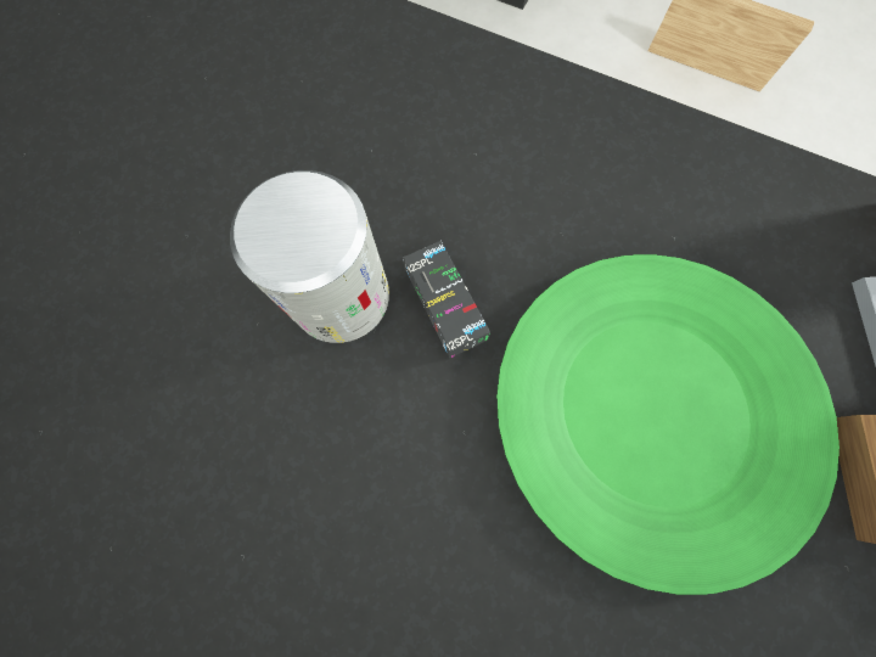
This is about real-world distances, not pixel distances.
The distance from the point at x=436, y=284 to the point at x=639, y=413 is 16.8 cm.
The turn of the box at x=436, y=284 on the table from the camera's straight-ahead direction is 23°.
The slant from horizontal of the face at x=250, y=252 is 0°.
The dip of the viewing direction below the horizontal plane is 73°.
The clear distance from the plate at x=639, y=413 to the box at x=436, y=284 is 1.4 cm.
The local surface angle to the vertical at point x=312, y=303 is 0°.
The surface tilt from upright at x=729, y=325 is 74°.
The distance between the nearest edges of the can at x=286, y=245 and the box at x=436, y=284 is 1.6 cm.
